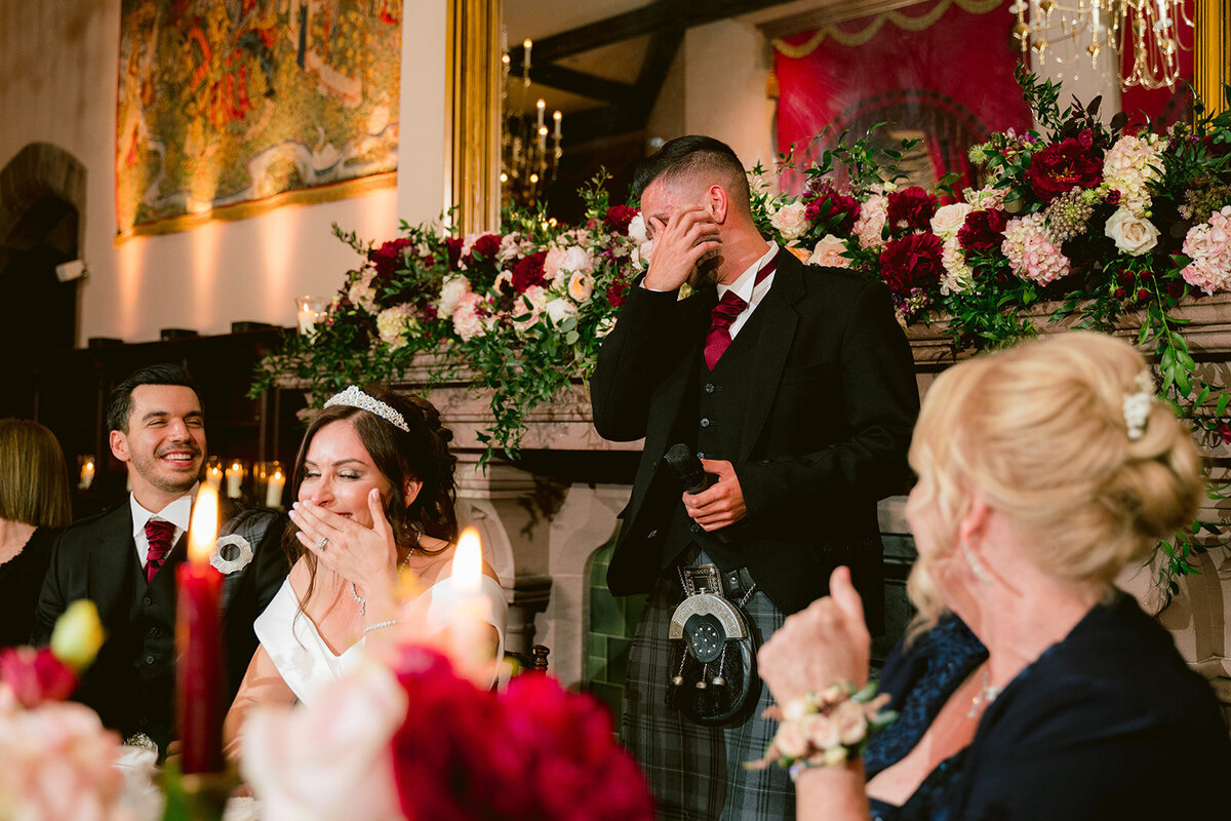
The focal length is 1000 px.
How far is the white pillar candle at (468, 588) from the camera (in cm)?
72.1
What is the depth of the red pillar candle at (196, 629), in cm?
74.0
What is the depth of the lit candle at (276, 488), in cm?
491.0
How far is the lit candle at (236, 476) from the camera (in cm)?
577.3
